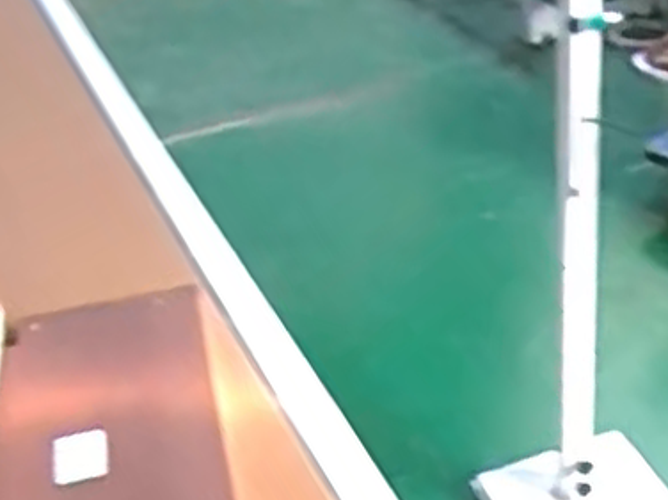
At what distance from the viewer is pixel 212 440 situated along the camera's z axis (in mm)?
1008

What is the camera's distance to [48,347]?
1143 millimetres

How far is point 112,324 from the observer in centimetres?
115.0

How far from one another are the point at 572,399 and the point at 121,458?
1.173 metres

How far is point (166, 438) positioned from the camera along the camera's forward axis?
100.8 centimetres

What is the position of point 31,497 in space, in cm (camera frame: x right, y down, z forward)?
(-25.5, 20.9, 99.0)

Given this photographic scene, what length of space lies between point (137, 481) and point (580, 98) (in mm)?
955

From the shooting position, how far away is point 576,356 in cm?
196.9

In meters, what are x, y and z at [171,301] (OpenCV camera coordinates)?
(-0.159, 0.051, 1.148)

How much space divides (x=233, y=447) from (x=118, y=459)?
9.8cm

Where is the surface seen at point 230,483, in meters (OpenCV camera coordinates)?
(-0.090, 0.203, 1.006)

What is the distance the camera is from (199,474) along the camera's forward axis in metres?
1.001

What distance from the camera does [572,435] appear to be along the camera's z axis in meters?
2.033

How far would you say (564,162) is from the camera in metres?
1.690

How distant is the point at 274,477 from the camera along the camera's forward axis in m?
1.023
